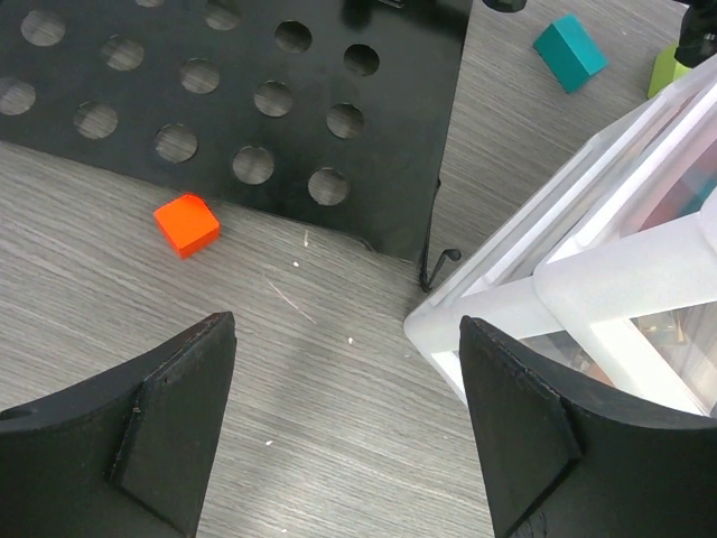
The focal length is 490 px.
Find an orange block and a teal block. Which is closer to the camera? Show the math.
Orange block: at (187, 221), depth ≈ 25.3 cm
Teal block: at (573, 56), depth ≈ 36.0 cm
Depths: 25.3 < 36.0
Answer: orange block
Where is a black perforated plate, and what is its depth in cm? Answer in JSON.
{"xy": [72, 72], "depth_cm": 26.0}
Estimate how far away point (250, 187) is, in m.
0.267
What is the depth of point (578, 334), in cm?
17.2
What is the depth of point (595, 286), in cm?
15.2
